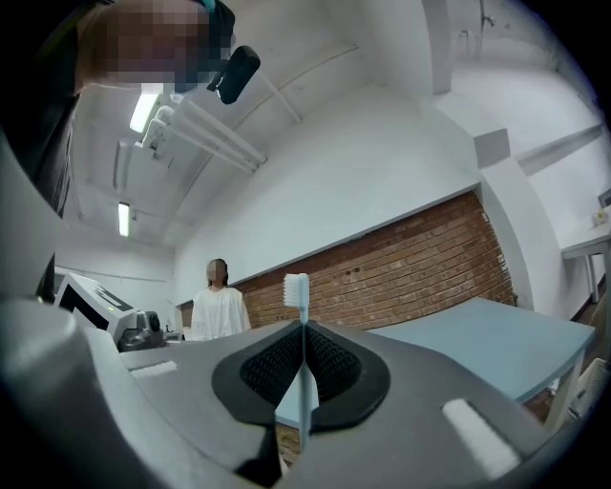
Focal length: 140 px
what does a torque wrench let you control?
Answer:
How tightly a fastener is turned.
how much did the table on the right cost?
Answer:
Can't tell from a photo.
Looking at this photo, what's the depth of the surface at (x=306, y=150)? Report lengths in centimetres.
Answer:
128.7 cm
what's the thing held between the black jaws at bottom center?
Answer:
A toothbrush.
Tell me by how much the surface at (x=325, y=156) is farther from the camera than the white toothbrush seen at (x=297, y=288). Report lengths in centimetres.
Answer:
105.1 cm
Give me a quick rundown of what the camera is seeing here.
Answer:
A gripper is holding a toothbrush upright in a room with white walls and a strip of exposed brick. A person in a white top stands in the background, another person leans in at the top left, and there's a pale blue table on the right. Pipes and tube lights run along the ceiling.
